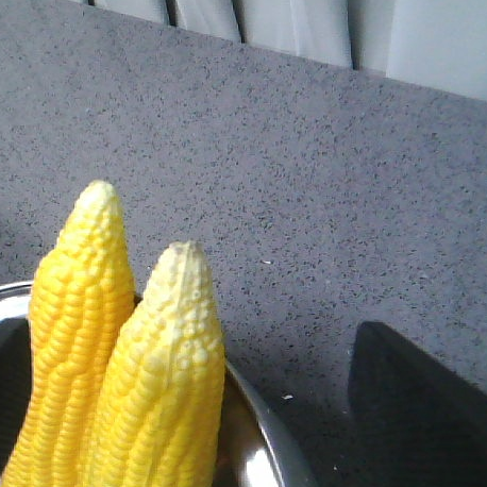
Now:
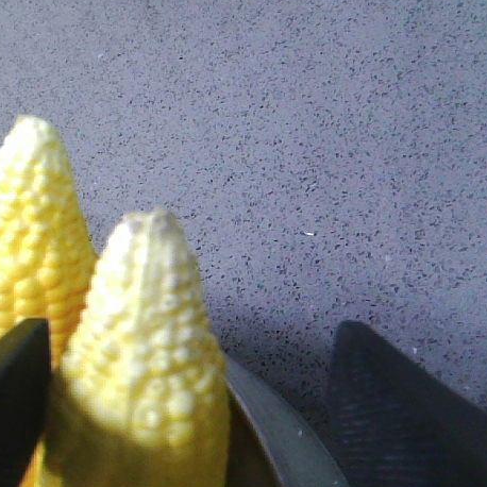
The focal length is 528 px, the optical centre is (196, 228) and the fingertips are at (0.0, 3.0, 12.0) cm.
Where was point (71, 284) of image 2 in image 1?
[120, 290]
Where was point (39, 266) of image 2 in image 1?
[102, 277]
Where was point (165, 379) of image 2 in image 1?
[192, 341]
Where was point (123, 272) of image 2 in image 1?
[170, 277]
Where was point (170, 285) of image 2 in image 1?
[197, 284]
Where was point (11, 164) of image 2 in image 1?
[88, 211]
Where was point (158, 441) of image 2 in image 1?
[187, 378]
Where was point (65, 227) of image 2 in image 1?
[117, 252]
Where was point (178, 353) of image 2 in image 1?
[199, 325]
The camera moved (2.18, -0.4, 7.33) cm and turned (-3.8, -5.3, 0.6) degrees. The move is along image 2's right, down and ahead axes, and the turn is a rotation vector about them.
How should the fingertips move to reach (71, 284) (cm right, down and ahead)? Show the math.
Same point in image 1: (120, 290)
Lens distortion: small
Without the rotation = (120, 290) rotated by (3.8, 5.3, -0.6) degrees = (170, 255)
Disparity in x = 170 - 71 = 99 px
Pixels from centre = 170 - 196 = -26 px
Depth = (focal length * move right - pixels from centre * move ahead) / disparity = (528 * 2.18 - (-26) * 7.33) / 99 = (1151.04 - (-190.58)) / 99 = 1341.62 / 99 = 13.6 cm
Right of the camera = (x - centre x) * depth / focal length = (71 - 196) * 13.6 / 528 = -3.2 cm
Down from the camera = (y - centre y) * depth / focal length = (284 - 228) * 13.6 / 528 = 1.4 cm
Offset = (right, down, depth) - fingertips = (-3.2, 1.4, 13.6) - (0.0, 3.0, 12.0) = (-3.2, -1.6, 1.6) cm
Between the fingers? no
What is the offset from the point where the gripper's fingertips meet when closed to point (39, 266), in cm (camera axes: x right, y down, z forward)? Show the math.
Same point in image 1: (102, 277)
Lens distortion: small
Without the rotation = (102, 277) rotated by (3.8, 5.3, -0.6) degrees = (152, 242)
Disparity in x = 152 - 39 = 113 px
Pixels from centre = 152 - 196 = -44 px
Depth = (focal length * move right - pixels from centre * move ahead) / disparity = (528 * 2.18 - (-44) * 7.33) / 113 = (1151.04 - (-322.52)) / 113 = 1473.56 / 113 = 13.0 cm
Right of the camera = (x - centre x) * depth / focal length = (39 - 196) * 13.0 / 528 = -3.9 cm
Down from the camera = (y - centre y) * depth / focal length = (266 - 228) * 13.0 / 528 = 0.9 cm
Offset = (right, down, depth) - fingertips = (-3.9, 0.9, 13.0) - (0.0, 3.0, 12.0) = (-3.9, -2.1, 1.0) cm
Between the fingers? no
